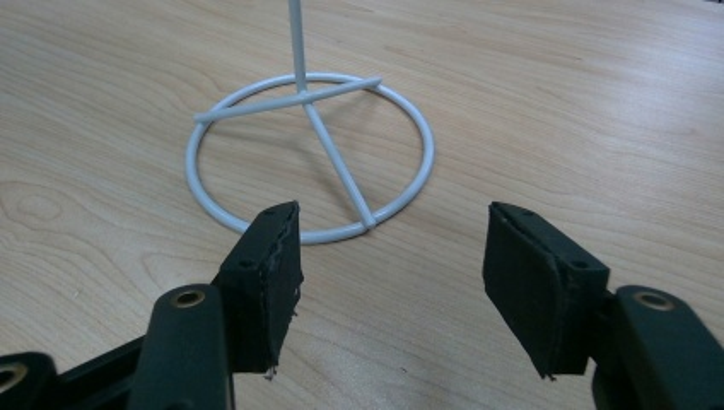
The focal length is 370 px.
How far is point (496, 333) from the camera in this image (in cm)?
14.3

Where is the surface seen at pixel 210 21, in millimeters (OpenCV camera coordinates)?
(-125, -152, 306)

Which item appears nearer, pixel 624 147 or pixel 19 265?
pixel 19 265

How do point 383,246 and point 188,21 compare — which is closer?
point 383,246

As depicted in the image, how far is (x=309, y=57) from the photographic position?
0.27 meters

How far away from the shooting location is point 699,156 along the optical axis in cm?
21.1

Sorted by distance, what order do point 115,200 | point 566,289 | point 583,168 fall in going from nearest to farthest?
point 566,289, point 115,200, point 583,168

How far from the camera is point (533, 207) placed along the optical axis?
184mm

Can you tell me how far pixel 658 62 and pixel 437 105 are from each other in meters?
0.19

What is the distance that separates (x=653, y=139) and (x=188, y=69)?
30.2 centimetres

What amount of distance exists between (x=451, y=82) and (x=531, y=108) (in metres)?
0.06

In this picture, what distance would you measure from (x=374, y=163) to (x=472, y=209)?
0.185 ft

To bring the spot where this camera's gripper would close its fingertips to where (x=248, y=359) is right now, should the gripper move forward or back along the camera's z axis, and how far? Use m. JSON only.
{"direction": "back", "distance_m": 0.040}

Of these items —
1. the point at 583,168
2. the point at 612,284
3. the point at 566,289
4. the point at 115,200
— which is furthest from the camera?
the point at 583,168

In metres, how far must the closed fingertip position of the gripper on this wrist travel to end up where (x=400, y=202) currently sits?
0.07

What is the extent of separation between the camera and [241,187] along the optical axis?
0.19 metres

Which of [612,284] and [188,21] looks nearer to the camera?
[612,284]

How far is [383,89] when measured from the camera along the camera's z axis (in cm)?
23.9

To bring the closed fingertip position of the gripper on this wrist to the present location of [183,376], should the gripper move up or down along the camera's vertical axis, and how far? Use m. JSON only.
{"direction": "down", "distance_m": 0.017}

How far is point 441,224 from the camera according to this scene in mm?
176

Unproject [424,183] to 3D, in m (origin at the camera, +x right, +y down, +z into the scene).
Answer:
(0.032, -0.011, 0.192)

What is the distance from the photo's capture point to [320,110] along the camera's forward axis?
0.23 m

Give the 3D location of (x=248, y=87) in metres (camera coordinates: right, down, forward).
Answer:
(-0.073, -0.075, 0.239)

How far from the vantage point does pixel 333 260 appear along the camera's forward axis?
0.16 m

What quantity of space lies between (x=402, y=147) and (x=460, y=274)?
3.24 inches

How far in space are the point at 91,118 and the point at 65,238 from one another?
91 millimetres

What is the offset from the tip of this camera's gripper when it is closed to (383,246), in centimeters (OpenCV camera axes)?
(0.1, 1.2, 5.5)
